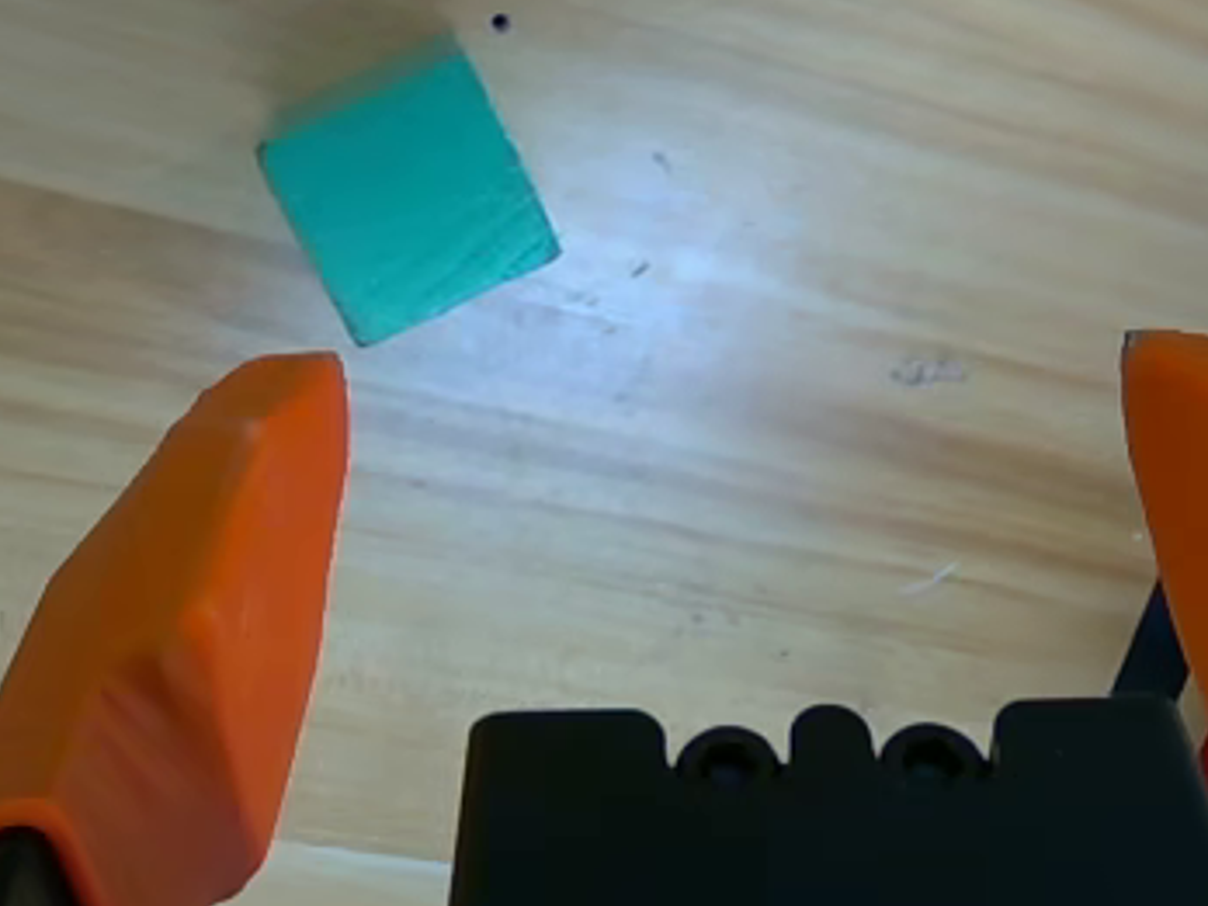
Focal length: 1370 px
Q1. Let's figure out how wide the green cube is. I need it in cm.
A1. 4.1 cm

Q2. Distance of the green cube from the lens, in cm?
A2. 23.6 cm

